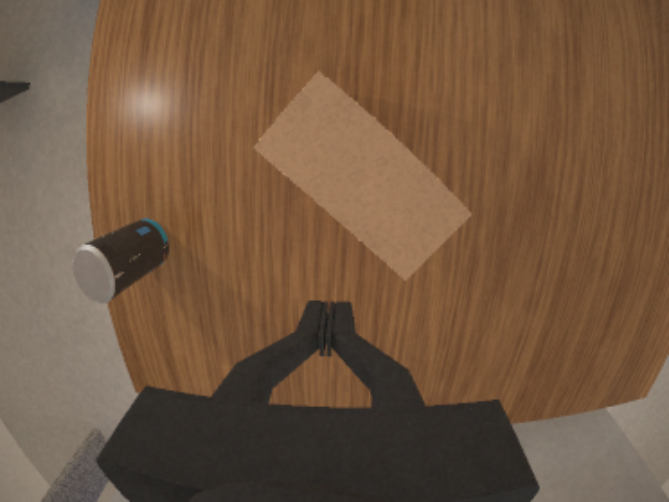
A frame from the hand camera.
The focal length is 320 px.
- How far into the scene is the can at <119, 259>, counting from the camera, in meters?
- Somewhere near 0.286 meters.
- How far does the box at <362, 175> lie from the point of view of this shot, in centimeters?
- Its depth is about 24.7 centimeters.
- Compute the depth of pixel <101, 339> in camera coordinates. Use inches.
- 56.5 inches or so.
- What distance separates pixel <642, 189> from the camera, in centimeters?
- I'd say 30.8 centimeters.
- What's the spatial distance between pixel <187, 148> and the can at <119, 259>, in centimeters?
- ~15.1 centimeters
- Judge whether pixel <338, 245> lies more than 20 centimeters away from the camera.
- Yes.
